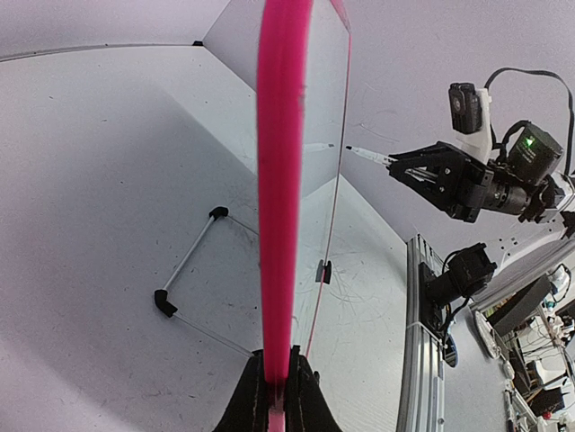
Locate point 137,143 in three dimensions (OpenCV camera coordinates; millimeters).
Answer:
(-173, -81, 338)

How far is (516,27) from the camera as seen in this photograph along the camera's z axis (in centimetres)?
43.5

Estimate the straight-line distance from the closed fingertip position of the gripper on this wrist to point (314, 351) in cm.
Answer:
25.8

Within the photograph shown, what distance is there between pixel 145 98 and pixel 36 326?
347 mm

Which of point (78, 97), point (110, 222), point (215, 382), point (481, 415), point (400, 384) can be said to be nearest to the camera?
point (215, 382)

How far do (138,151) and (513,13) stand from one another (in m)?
0.757

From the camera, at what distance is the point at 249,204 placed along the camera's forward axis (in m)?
0.409

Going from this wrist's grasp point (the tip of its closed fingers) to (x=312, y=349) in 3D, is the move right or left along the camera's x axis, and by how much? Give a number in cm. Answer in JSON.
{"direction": "right", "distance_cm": 3.6}

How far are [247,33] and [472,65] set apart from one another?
0.525 metres

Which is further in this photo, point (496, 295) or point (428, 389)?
point (496, 295)

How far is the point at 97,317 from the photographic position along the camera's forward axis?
0.198 m

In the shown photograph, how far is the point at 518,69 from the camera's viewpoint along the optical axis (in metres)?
0.474

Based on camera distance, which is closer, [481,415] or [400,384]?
[400,384]

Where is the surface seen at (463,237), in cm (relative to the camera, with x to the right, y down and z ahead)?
(46.6, 6.8, 68.1)

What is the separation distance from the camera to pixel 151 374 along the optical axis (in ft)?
0.650

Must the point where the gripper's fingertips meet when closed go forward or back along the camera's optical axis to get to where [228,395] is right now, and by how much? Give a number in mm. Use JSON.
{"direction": "forward", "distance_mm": 133}

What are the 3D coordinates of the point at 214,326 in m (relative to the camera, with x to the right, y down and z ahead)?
(-0.060, 0.106, 0.264)

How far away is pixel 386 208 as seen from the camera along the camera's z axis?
71.4 cm

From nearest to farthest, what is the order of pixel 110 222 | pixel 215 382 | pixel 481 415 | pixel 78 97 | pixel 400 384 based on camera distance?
pixel 215 382 < pixel 110 222 < pixel 78 97 < pixel 400 384 < pixel 481 415

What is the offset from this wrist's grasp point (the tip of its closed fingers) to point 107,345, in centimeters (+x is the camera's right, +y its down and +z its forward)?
(-13.0, 4.9, 9.6)

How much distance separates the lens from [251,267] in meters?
0.340

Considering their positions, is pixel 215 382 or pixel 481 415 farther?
pixel 481 415

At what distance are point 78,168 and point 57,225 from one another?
73 mm

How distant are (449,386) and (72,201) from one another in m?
0.642

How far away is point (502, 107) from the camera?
0.523 metres

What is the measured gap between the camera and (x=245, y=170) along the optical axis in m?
0.452

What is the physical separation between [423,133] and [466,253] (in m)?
0.279
